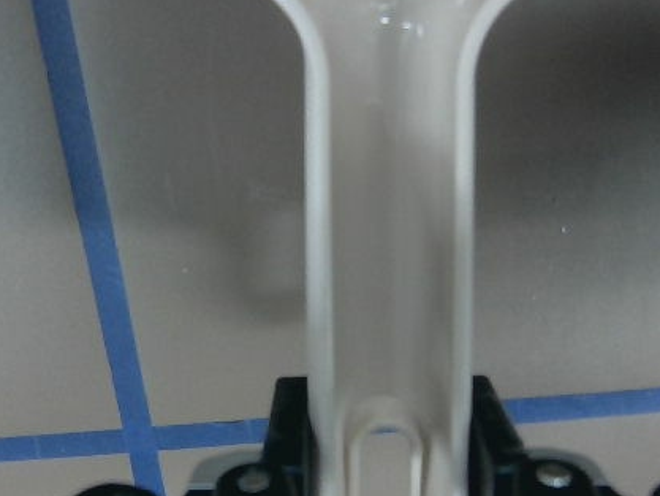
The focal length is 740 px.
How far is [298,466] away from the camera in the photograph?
119 millimetres

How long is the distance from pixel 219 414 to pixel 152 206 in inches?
2.89

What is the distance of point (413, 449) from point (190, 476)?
0.397 ft

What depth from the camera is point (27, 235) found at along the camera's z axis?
0.220 m

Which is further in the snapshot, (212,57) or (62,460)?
(62,460)

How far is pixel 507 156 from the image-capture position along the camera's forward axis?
0.214 meters

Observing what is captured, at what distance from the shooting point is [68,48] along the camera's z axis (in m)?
0.201

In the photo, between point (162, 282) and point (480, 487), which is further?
point (162, 282)

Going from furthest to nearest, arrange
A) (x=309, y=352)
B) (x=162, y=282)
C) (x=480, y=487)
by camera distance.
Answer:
(x=162, y=282) > (x=309, y=352) > (x=480, y=487)

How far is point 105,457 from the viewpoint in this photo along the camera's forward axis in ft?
0.818

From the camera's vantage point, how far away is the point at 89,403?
0.793 feet

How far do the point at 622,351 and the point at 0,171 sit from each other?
0.199 meters

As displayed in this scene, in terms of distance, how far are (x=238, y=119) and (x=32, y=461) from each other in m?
0.137

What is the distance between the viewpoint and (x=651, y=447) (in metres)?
0.253

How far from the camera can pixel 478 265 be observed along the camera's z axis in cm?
22.7

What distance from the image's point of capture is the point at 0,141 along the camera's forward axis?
0.688 feet

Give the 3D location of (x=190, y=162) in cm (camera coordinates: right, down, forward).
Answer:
(-4.0, -2.5, 21.3)

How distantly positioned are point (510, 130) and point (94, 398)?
15.5cm

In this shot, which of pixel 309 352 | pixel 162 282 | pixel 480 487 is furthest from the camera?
pixel 162 282

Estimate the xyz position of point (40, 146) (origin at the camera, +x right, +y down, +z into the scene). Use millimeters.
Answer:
(-82, -29, 211)

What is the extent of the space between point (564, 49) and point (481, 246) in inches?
2.41

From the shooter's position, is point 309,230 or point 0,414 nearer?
point 309,230

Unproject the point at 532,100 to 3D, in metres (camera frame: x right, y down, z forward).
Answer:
(0.057, -0.042, 0.209)
